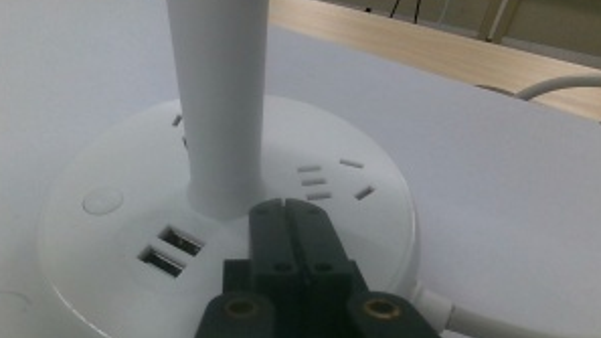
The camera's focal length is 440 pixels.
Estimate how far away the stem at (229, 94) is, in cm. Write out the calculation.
Actual size ≈ 2.0 cm
Edges: (179, 94), (264, 94)
Apparent size = 264 - 179 = 85 px
Distance from the camera = focal length · actual size / apparent size = 440 · 2.0 / 85 = 10.4 cm
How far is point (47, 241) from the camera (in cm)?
12.3
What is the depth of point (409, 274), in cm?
11.7
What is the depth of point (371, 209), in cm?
12.9
